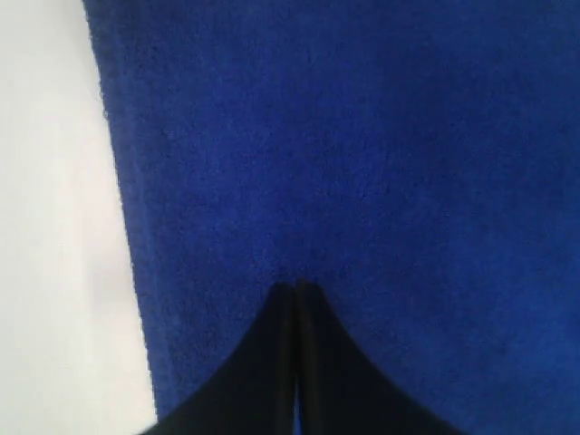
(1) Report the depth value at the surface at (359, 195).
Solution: About 12.5 centimetres
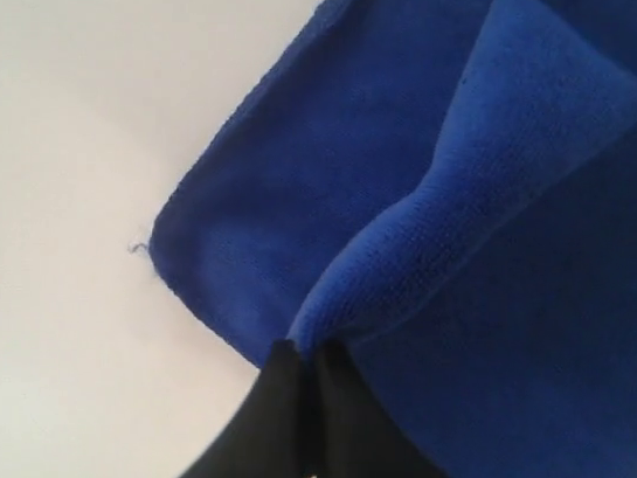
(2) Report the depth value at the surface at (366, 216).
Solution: About 20.9 centimetres
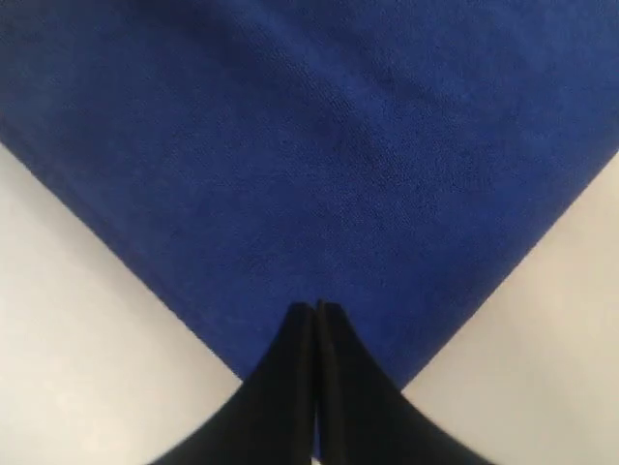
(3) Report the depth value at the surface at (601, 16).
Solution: About 21.4 centimetres
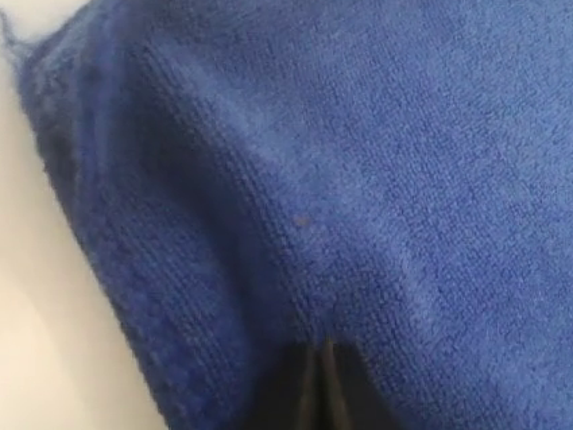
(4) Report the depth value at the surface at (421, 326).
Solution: About 12.9 centimetres
